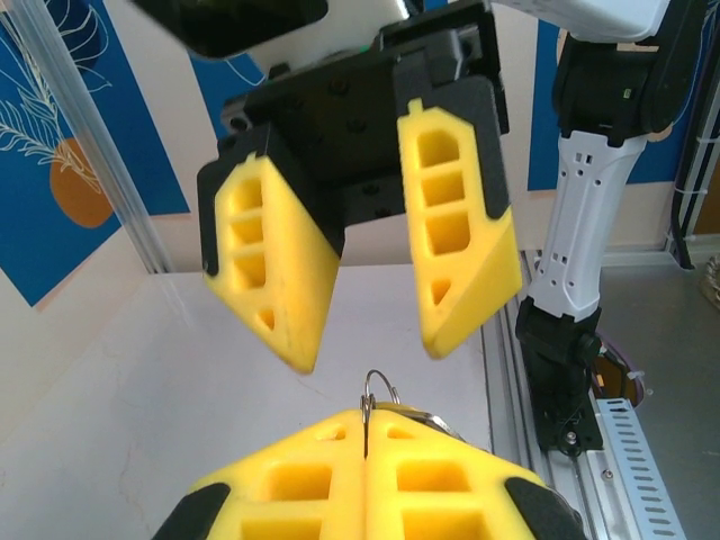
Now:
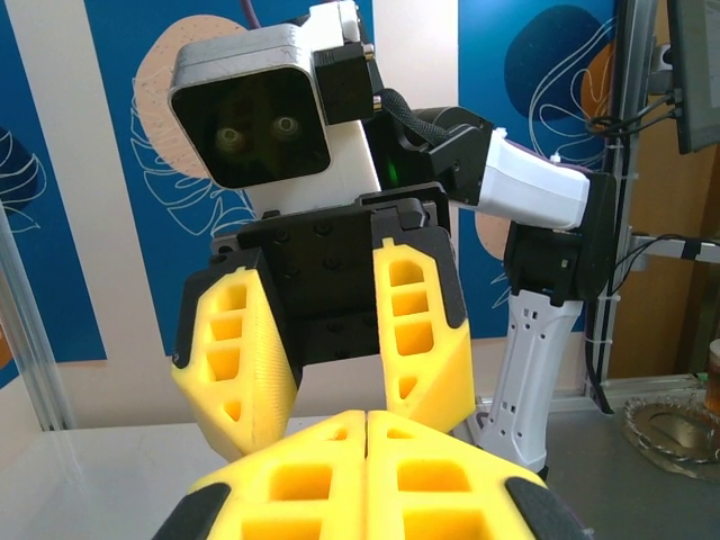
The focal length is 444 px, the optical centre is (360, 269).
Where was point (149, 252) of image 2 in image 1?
[213, 106]
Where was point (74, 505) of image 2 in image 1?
[180, 330]
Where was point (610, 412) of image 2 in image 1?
[690, 267]
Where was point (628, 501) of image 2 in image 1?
[688, 350]
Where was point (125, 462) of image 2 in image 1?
[216, 300]
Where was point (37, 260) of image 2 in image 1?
[116, 119]
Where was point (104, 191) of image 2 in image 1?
[162, 42]
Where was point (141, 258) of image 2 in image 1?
[206, 112]
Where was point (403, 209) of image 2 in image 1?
moved
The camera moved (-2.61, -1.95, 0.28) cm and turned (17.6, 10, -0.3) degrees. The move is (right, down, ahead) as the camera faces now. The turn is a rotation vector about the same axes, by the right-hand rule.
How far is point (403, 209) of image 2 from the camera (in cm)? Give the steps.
Same point in image 1: it moved, so can't triangulate
Depth ≈ 16.2 cm
